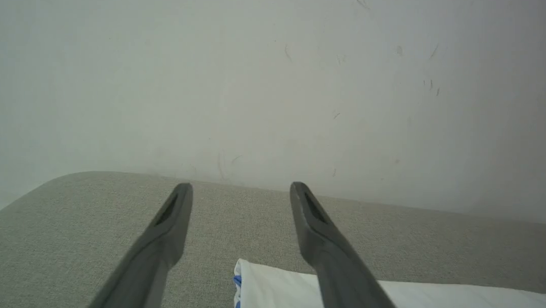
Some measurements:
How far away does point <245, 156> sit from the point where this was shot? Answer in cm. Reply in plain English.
From where the picture was taken, point <245, 156> is about 55.0 centimeters away.

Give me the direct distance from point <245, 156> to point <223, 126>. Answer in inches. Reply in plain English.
As the crow flies, point <245, 156> to point <223, 126> is 3.2 inches.

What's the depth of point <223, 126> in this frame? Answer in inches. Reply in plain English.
Point <223, 126> appears at a camera distance of 20.4 inches.

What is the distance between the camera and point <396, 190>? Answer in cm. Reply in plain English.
The range from the camera to point <396, 190> is 58.6 centimeters.

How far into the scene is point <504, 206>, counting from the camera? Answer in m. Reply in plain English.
The camera is separated from point <504, 206> by 0.606 meters.

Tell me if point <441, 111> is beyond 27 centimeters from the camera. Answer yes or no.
Yes

